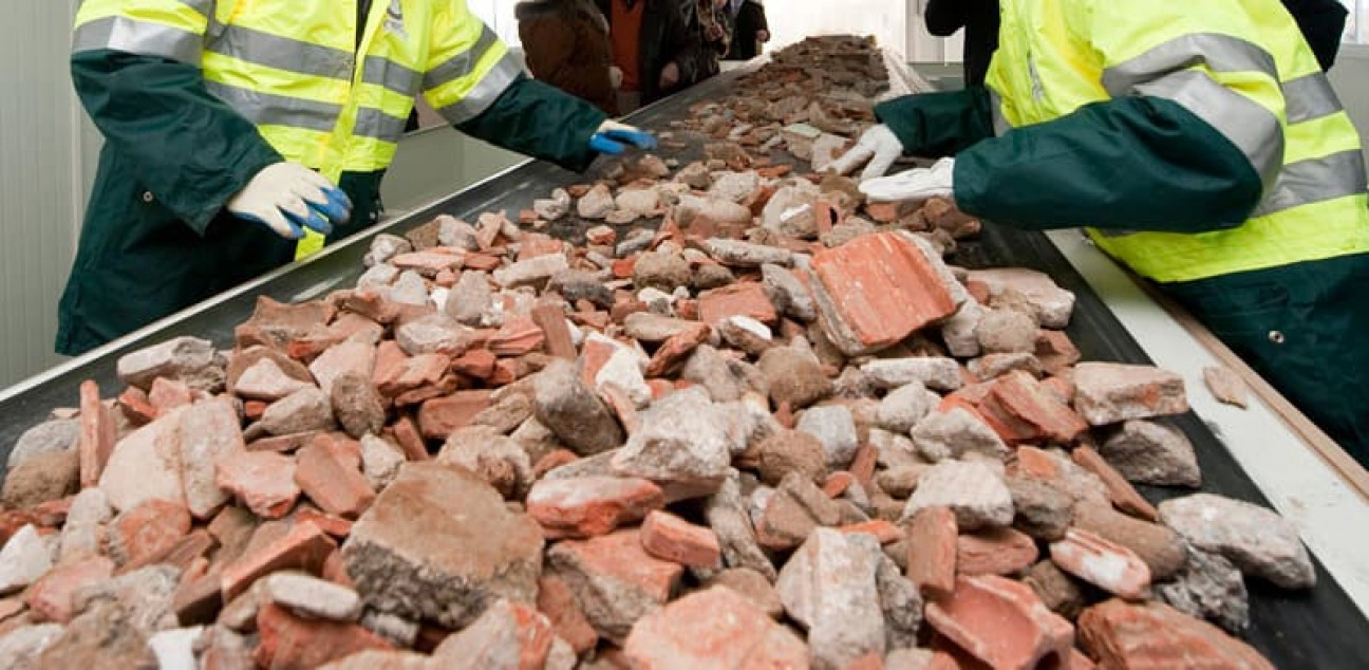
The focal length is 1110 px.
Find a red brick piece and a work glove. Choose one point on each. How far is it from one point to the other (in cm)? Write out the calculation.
Red brick piece: at (882, 287), depth ≈ 111.0 cm
Work glove: at (292, 200), depth ≈ 133.2 cm
Gap in the image plane ≈ 67.9 cm
Depth gap = 133.2 − 111.0 = 22.2 cm
Distance = √(gap in the image plane² + depth gap²) = √(67.9² + 22.2²) = 71.4 cm
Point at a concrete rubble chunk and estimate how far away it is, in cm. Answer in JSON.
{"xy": [443, 546], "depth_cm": 71.5}
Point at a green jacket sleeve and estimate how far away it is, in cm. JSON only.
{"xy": [1110, 173], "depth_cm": 116.5}
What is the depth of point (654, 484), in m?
0.792
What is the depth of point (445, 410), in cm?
95.5
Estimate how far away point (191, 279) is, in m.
1.563
